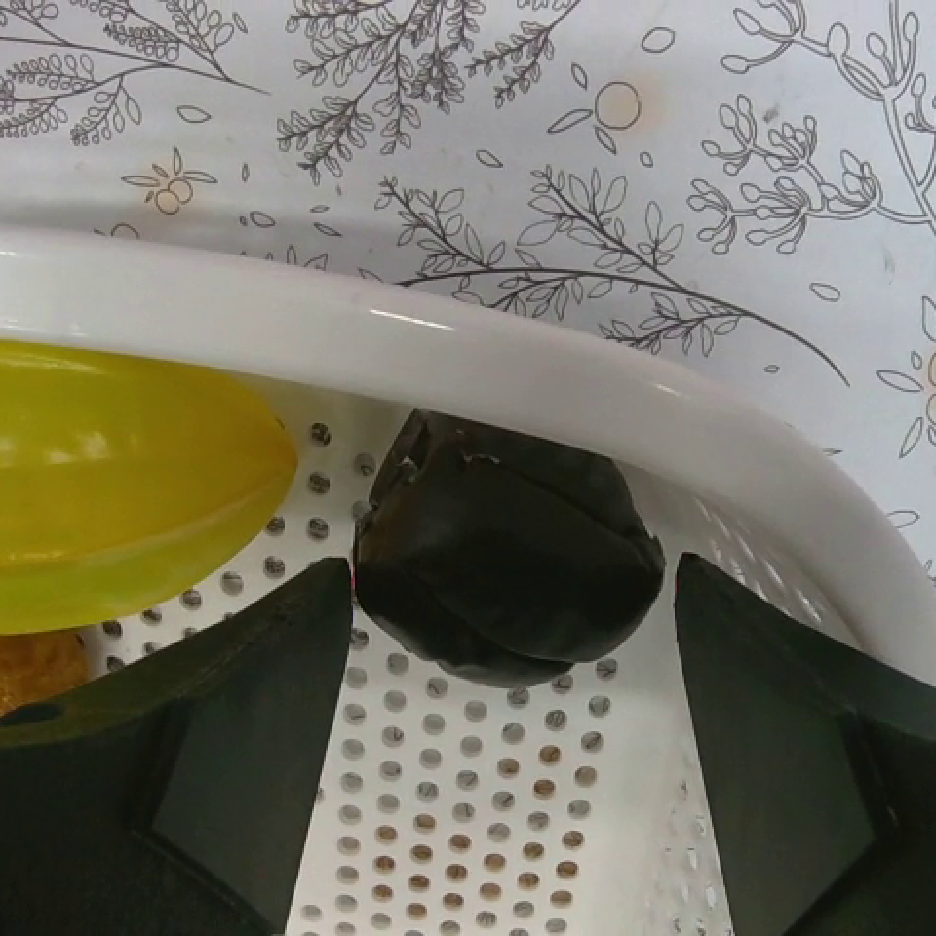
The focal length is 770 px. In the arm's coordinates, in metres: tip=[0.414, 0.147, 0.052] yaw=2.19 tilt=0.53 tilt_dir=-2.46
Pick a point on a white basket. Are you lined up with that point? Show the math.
White basket: pixel (482, 810)
Spot straight below the gripper: (512, 575)
Error right in the picture ≈ -0.010 m
Error up in the picture ≈ -0.092 m
Picture right, in the arm's axes = (cos(yaw), sin(yaw)) = (cos(2.19), sin(2.19)) = (-0.580, 0.814)
Picture up, in the arm's axes = (-sin(yaw), cos(yaw)) = (-0.814, -0.580)
Move = error right · picture right + error up · picture up = -0.010 · (-0.580, 0.814) + (-0.092) · (-0.814, -0.580) = (0.081, 0.045) m
Target = tip + move = (0.414, 0.147) + (0.081, 0.045) = (0.495, 0.192) m
Distance to move = √(0.081² + 0.045²) = 0.093 m
Lined up (within 0.02 m)? 0.093 ≥ 0.02, so no
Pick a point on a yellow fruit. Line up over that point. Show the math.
Yellow fruit: pixel (75, 486)
Spot straight below the gripper: (512, 575)
Error right in the picture ≈ -0.073 m
Error up in the picture ≈ 0.024 m
Picture right, in the arm's axes = (cos(yaw), sin(yaw)) = (cos(2.19), sin(2.19)) = (-0.580, 0.814)
Picture up, in the arm's axes = (-sin(yaw), cos(yaw)) = (-0.814, -0.580)
Move = error right · picture right + error up · picture up = -0.073 · (-0.580, 0.814) + 0.024 · (-0.814, -0.580) = (0.023, -0.073) m
Target = tip + move = (0.414, 0.147) + (0.023, -0.073) = (0.437, 0.074) m
Distance to move = √(0.023² + (-0.073)²) = 0.077 m
Lined up to begin with (within 0.02 m)? 0.077 ≥ 0.02, so no
